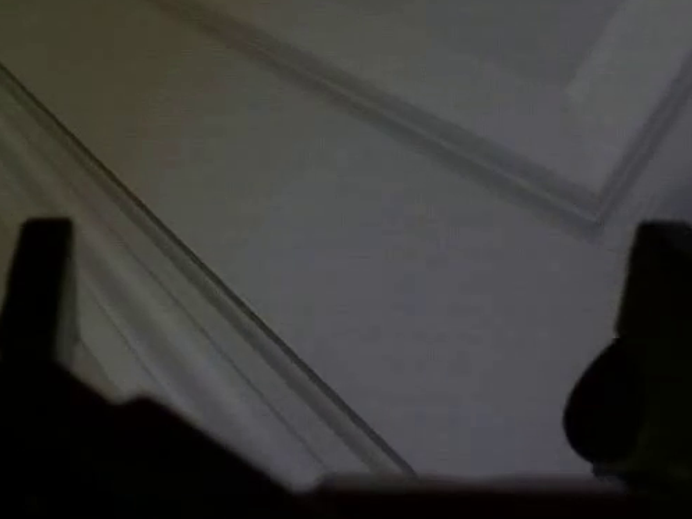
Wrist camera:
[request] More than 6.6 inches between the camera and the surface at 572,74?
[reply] yes
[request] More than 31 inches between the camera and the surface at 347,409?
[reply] no
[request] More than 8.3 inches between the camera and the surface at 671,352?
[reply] no
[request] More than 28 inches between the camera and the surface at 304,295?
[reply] no
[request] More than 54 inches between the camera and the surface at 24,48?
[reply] no
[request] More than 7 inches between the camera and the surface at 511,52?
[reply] yes
